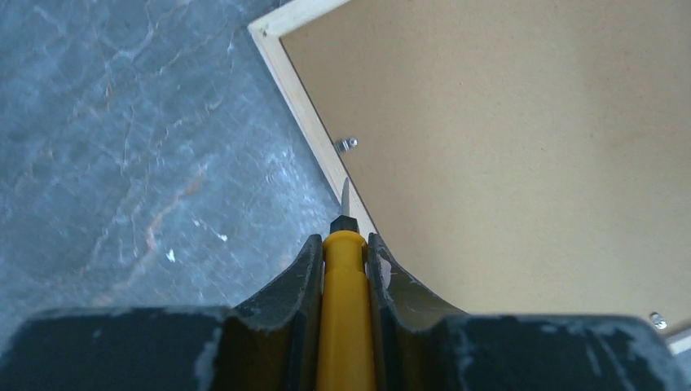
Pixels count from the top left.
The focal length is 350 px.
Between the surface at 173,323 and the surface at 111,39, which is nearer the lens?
the surface at 173,323
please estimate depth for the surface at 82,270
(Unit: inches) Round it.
12 inches
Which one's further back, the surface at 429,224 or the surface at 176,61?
the surface at 429,224
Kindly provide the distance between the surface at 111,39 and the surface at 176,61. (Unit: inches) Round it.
2 inches
